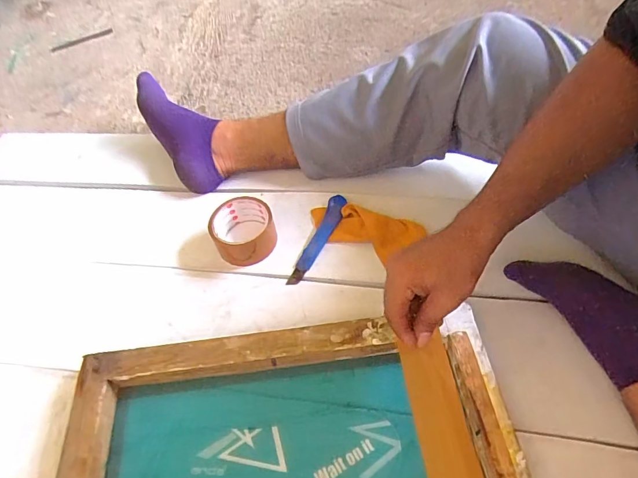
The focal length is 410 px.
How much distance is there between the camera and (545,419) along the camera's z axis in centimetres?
45.4

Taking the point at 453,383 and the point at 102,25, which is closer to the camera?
the point at 453,383

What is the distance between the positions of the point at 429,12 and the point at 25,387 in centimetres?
101.3

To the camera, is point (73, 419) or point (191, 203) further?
point (191, 203)

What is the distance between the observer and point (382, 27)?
36.53 inches

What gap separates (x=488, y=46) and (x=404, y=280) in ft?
0.99

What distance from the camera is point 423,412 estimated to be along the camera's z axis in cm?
46.1

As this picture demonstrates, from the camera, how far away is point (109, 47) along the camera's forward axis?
0.95 m

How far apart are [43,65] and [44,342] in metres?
0.72

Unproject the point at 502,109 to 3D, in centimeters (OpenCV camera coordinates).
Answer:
(22.3, -15.8, 50.2)

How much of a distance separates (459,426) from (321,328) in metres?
0.18

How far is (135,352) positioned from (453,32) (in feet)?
1.81

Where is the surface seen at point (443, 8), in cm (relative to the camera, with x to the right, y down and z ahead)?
(28.1, -51.9, 93.1)

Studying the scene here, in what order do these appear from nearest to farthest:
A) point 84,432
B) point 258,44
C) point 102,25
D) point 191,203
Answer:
point 84,432 < point 191,203 < point 258,44 < point 102,25

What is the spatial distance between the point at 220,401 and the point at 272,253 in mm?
209

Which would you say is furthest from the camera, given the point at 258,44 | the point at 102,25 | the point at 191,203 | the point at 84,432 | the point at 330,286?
the point at 102,25

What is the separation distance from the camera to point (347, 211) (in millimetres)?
605

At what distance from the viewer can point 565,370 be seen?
472 mm

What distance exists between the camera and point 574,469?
427mm

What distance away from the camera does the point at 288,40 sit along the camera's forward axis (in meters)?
0.90

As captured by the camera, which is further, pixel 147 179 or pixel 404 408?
pixel 147 179

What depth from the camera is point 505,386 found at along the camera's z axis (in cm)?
47.7

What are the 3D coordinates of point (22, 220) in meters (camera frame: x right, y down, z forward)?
(-0.475, -0.030, 0.663)
